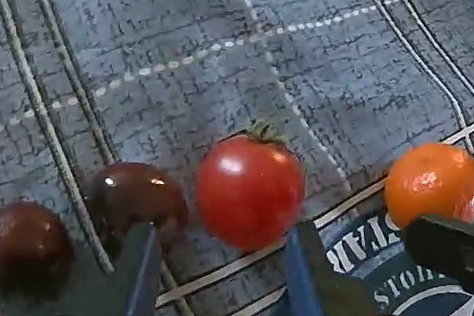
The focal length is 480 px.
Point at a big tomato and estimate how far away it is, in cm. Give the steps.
Location: (250, 192)
Edges: (216, 238), (280, 142)
Apparent size = √((280 - 216)² + (238 - 142)²) = 115 px
True size ≈ 3.4 cm
Distance from the camera = focal length × true size / apparent size = 480 × 3.4 / 115 = 14.2 cm
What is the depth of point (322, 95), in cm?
18.1
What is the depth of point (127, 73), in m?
0.163
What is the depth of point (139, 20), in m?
0.171
